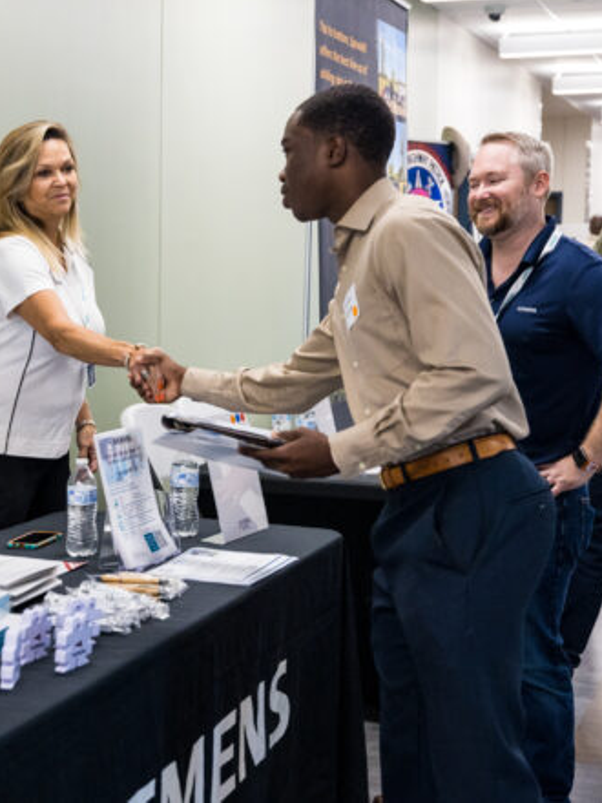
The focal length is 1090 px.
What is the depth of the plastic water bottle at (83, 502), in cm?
214.8
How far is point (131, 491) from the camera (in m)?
2.055
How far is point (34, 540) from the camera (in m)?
2.232
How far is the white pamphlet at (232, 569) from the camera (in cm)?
209.8
